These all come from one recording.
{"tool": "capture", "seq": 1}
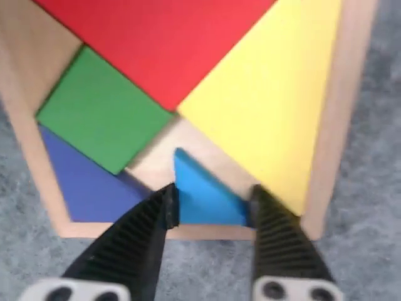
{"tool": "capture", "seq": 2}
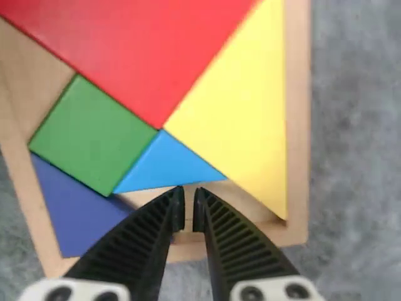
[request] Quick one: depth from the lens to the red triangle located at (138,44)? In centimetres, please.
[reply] approx. 10.3 cm
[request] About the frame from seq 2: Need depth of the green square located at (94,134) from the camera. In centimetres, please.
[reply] approx. 11.1 cm
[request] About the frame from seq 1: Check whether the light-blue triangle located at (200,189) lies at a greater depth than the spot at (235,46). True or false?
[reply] true
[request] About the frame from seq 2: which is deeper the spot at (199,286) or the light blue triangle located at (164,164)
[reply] the spot at (199,286)
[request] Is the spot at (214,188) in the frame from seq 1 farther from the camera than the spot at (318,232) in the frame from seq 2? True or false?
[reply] false
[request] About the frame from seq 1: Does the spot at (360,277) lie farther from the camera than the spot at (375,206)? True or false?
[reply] true
